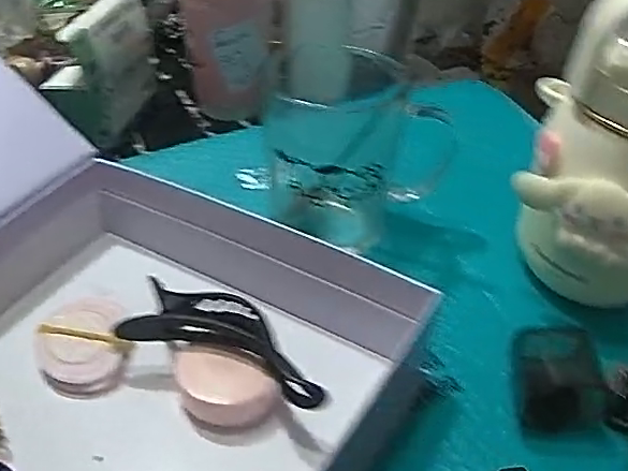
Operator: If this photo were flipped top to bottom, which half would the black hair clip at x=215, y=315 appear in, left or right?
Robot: left
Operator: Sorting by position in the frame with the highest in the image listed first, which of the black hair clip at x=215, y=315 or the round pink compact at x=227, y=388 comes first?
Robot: the black hair clip
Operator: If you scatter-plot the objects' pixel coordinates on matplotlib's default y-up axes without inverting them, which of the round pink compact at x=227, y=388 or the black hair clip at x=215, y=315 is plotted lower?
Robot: the black hair clip
